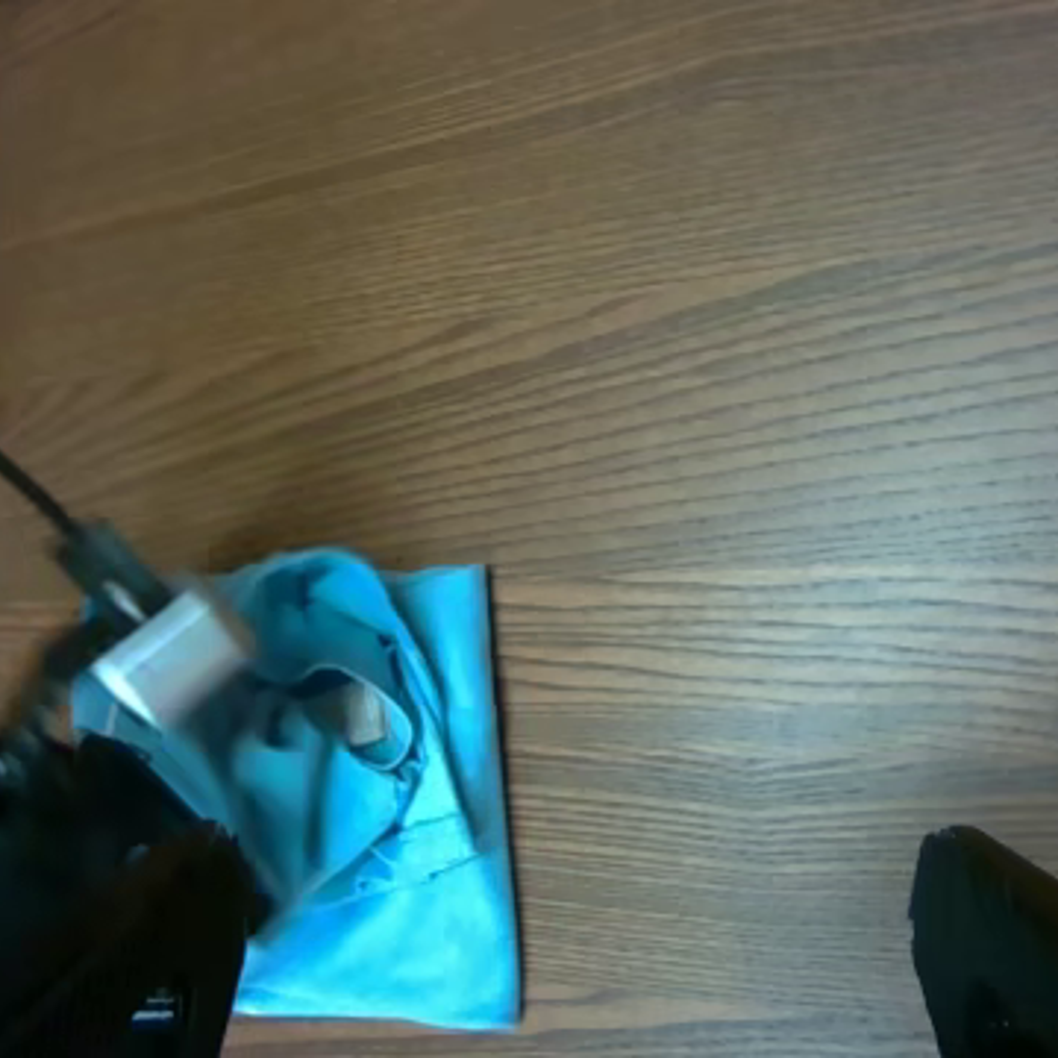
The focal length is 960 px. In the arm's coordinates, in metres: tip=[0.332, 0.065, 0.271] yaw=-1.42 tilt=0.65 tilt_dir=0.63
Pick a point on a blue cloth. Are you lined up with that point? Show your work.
Blue cloth: at (360, 806)
Where the gripper would land if lowered straight down: (829, 718)
Offset right in the picture ≈ -0.175 m
Offset up in the picture ≈ -0.036 m
Picture right, in the arm's axes = (cos(yaw), sin(yaw)) = (cos(-1.42), sin(-1.42)) = (0.150, -0.989)
Picture up, in the arm's axes = (-sin(yaw), cos(yaw)) = (0.989, 0.150)
Move = offset right * picture right + offset up * picture up = -0.175 * (0.150, -0.989) + (-0.036) * (0.989, 0.150) = (-0.062, 0.168) m
Goal = tip + move = (0.332, 0.065) + (-0.062, 0.168) = (0.270, 0.233) m
Distance to move = sqrt((-0.062)^2 + 0.168^2) = 0.179 m
Lined up (within 0.02 m)? 0.179 >= 0.02, so no
